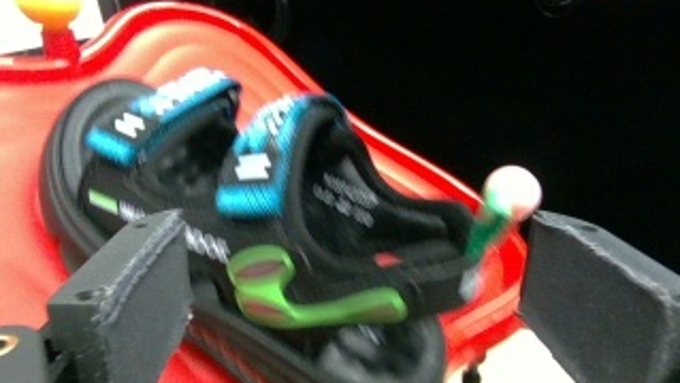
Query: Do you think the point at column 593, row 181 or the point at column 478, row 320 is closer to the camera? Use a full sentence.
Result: Of the point at column 593, row 181 and the point at column 478, row 320, the camera is closer to the point at column 478, row 320.
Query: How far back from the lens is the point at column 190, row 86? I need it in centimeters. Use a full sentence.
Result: The camera sees the point at column 190, row 86 at a depth of 20.0 cm.
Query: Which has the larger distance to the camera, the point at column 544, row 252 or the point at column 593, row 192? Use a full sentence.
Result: Between the point at column 593, row 192 and the point at column 544, row 252, the one that lies farther from the camera is the point at column 593, row 192.
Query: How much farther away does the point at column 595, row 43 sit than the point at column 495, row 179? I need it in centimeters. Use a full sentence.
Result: Along the optical axis, the point at column 595, row 43 lies beyond the point at column 495, row 179 by 87.9 cm.
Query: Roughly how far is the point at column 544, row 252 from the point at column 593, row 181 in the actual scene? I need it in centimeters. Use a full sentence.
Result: From the point at column 544, row 252 to the point at column 593, row 181 it is 139.2 cm.
